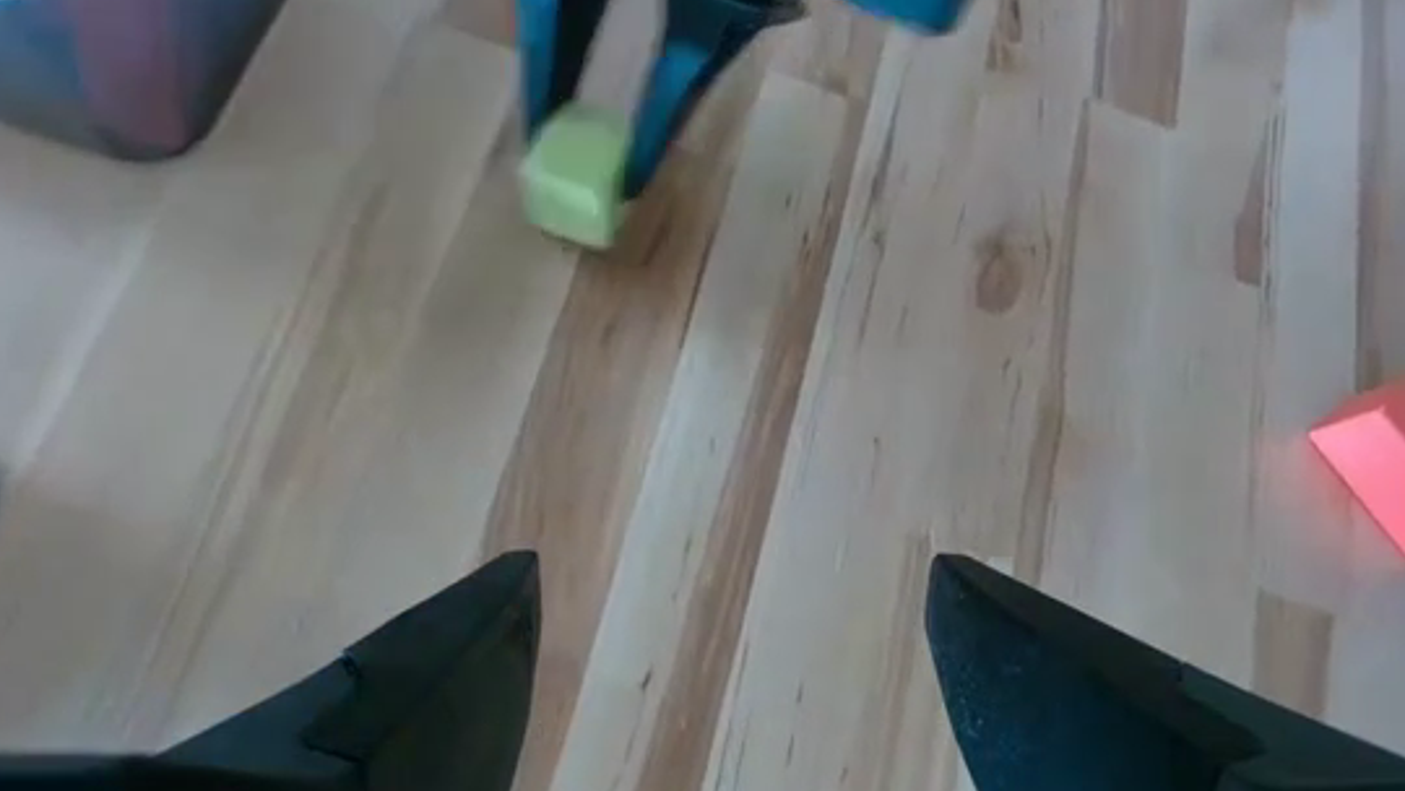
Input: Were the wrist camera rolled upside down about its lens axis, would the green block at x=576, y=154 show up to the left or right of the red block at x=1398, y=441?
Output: right
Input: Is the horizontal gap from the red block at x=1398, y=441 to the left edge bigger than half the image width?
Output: yes
